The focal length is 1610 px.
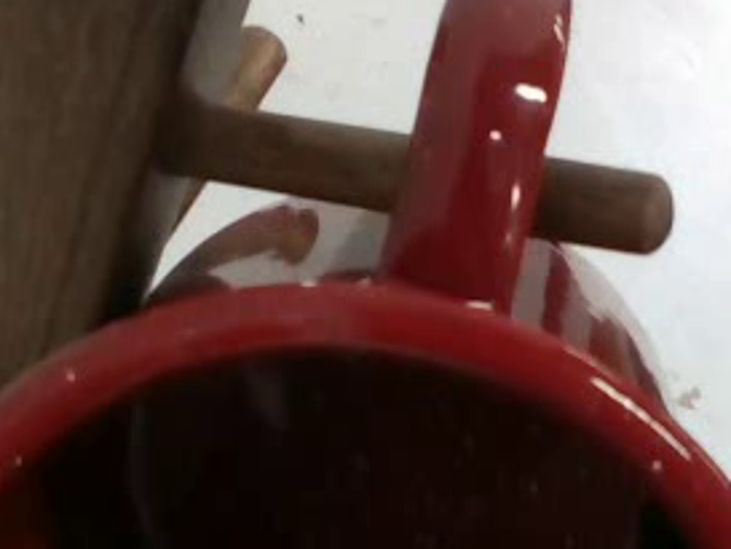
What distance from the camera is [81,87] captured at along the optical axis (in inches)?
8.05

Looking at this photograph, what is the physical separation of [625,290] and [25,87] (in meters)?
0.392

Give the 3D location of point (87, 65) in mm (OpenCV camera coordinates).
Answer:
(-34, -25, 202)

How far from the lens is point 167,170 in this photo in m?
0.215

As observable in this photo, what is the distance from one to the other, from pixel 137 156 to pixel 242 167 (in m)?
0.013

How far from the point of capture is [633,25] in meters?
0.660

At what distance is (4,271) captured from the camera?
0.742ft

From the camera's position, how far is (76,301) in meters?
0.225

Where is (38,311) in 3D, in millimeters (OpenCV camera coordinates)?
(-45, 5, 227)

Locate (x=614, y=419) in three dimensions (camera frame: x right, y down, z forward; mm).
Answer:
(23, 13, 149)

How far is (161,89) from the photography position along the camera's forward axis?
20.2cm

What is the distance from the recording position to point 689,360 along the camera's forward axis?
0.567 meters

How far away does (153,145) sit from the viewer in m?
0.209

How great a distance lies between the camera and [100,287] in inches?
8.79
